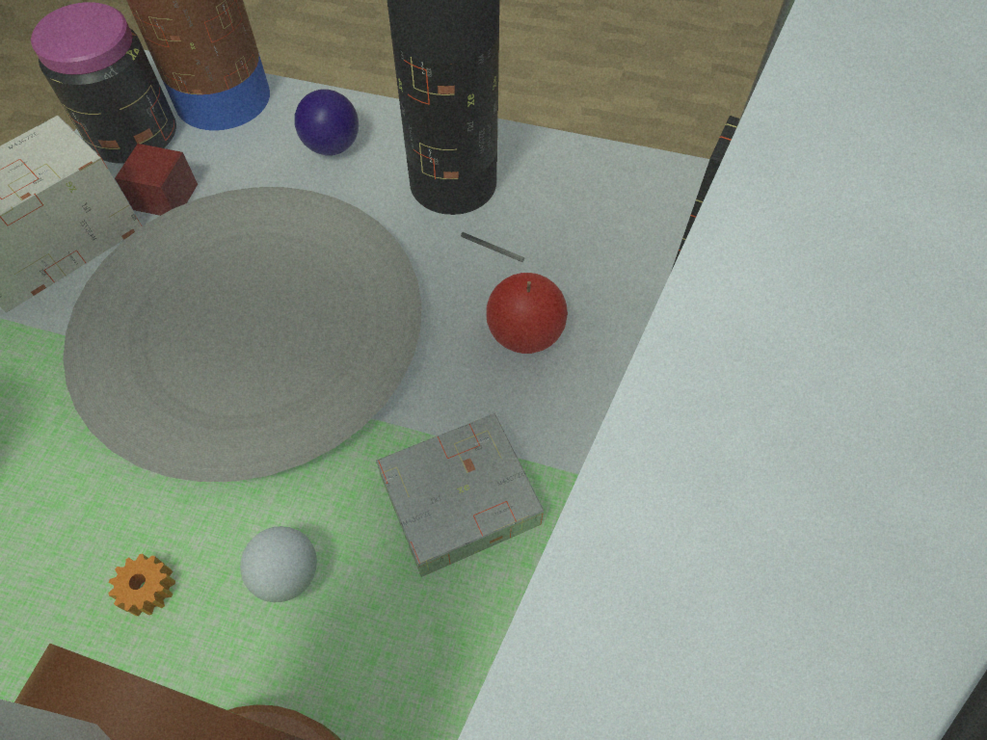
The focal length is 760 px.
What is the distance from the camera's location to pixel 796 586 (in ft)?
0.53

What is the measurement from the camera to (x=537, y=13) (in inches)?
74.85

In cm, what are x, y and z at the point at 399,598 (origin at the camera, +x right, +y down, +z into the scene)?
(-6.0, 14.5, 48.0)

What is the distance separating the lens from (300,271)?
0.60 m

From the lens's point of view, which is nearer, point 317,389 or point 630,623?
point 630,623

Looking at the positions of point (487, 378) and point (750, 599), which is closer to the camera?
point (750, 599)

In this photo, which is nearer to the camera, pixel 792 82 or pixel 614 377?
pixel 792 82

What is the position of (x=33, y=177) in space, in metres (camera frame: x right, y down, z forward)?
(-0.334, -0.140, 0.549)

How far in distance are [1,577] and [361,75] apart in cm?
153.6

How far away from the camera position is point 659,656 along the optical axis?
15.5 cm

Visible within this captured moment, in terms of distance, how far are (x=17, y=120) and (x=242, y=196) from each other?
1431 millimetres

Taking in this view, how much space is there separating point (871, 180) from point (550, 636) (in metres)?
0.16

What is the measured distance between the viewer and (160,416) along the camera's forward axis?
0.53m

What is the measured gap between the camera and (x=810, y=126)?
0.23m

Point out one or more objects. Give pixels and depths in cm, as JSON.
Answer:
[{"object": "cube", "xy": [156, 179], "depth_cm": 60.4}, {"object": "plate", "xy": [242, 334], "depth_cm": 57.3}]

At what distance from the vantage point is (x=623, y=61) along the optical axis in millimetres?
1812

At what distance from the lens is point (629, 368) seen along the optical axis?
0.621ft

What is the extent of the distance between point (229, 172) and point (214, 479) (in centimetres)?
29.7
